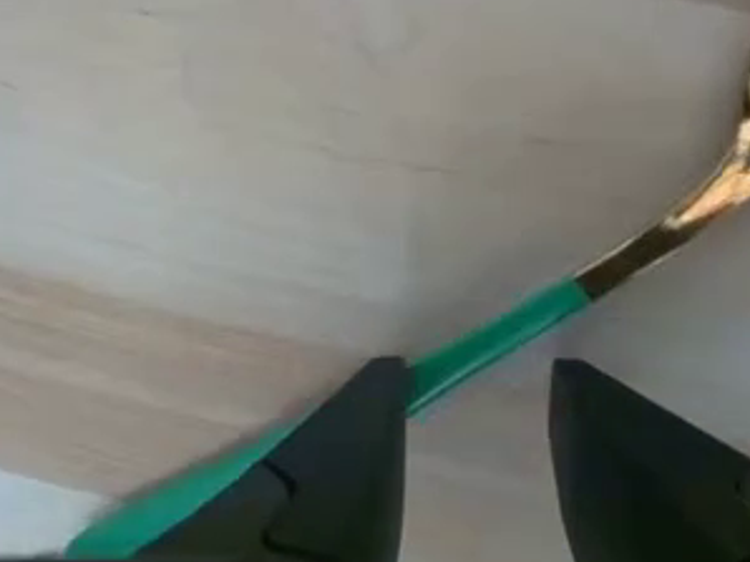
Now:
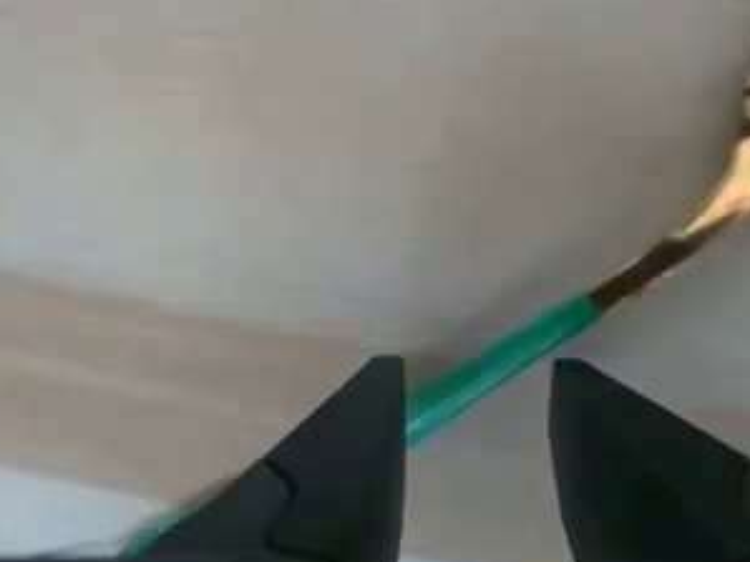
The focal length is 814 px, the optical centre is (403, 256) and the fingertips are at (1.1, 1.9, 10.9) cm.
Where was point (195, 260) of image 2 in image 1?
[142, 245]
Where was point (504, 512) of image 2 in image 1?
[486, 527]
